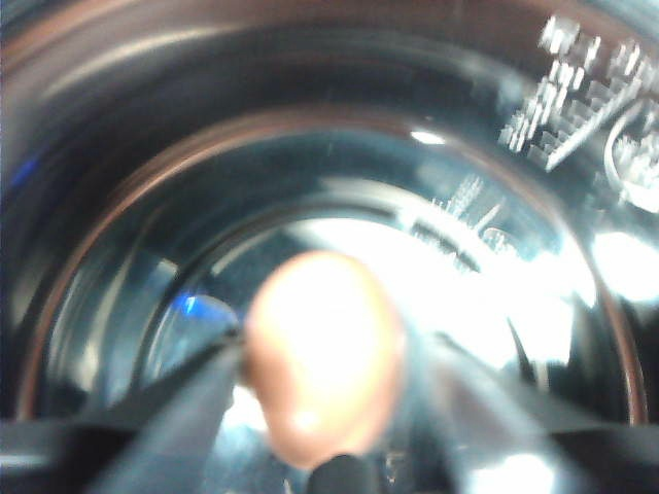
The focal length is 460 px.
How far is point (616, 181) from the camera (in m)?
0.132
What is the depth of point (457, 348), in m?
0.118
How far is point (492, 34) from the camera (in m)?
0.125
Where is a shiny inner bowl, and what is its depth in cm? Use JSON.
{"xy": [124, 257], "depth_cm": 17.2}
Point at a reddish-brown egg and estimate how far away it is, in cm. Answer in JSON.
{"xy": [323, 350], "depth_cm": 12.2}
